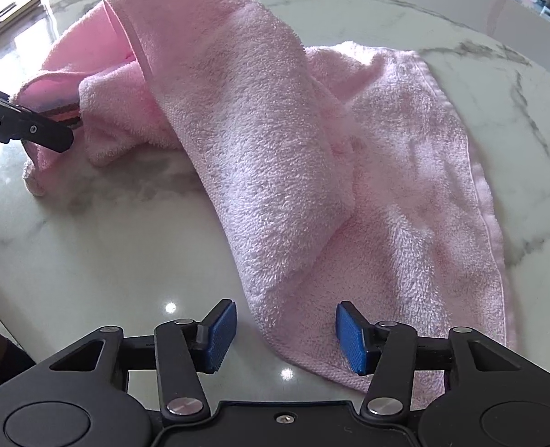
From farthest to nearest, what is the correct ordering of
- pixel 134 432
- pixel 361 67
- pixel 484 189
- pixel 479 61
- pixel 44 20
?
1. pixel 44 20
2. pixel 479 61
3. pixel 361 67
4. pixel 484 189
5. pixel 134 432

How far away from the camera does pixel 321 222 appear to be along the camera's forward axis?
0.517 ft

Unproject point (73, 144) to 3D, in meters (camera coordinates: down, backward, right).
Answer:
(-0.062, -0.229, -0.158)

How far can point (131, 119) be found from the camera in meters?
0.199

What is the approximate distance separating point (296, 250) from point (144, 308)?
0.286ft

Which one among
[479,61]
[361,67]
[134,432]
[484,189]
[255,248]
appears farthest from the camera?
[479,61]

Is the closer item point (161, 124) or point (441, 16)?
point (161, 124)

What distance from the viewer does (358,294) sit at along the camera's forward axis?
17.0 centimetres

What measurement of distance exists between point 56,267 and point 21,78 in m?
0.281

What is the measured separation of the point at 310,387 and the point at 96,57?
271 millimetres

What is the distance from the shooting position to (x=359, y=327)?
0.100m

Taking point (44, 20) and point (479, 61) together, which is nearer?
point (479, 61)

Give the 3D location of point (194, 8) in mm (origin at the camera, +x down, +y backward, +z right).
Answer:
(-140, -186, -53)

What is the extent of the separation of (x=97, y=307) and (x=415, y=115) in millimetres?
253

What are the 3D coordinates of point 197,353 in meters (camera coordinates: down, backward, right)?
(0.035, -0.087, -0.021)

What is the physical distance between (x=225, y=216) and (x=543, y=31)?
1494mm

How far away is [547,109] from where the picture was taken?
0.288 meters

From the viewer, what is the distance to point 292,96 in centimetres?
16.6

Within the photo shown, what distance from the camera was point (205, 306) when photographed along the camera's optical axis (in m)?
0.171

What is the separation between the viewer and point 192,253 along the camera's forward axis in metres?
0.186

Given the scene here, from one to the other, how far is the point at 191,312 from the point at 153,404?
0.053 meters

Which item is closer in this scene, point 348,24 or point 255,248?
point 255,248

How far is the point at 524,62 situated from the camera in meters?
0.345
